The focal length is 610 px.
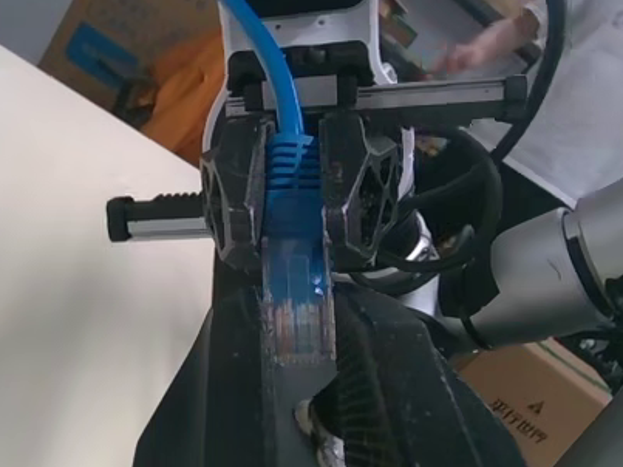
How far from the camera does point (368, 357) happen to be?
0.074 m

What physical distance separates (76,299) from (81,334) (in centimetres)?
2.8

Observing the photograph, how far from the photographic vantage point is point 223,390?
2.61 inches

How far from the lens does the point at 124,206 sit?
18.5 cm

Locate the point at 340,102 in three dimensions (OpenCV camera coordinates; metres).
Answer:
(0.007, -0.035, 0.165)

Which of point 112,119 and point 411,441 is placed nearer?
point 411,441

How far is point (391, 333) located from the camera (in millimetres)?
78

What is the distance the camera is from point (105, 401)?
302mm

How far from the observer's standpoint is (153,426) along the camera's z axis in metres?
0.066

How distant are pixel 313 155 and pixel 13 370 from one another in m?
0.233

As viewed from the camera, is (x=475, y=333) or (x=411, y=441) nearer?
(x=411, y=441)

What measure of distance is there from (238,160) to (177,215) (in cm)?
8.2

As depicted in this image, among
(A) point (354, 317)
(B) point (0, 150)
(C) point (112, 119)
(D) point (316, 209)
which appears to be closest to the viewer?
(A) point (354, 317)

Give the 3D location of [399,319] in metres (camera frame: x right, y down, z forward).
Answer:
(0.011, 0.011, 0.081)

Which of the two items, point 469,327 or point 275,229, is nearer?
point 275,229

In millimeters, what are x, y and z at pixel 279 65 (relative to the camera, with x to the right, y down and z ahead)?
(-7, -33, 121)

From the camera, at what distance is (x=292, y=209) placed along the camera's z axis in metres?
0.105

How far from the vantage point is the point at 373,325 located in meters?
0.080

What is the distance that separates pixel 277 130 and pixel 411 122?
55 mm

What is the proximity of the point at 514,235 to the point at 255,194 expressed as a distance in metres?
0.270

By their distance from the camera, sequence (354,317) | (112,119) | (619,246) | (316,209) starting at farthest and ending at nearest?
1. (112,119)
2. (619,246)
3. (316,209)
4. (354,317)

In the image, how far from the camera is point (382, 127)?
0.548 ft

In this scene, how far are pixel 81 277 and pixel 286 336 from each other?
304 mm
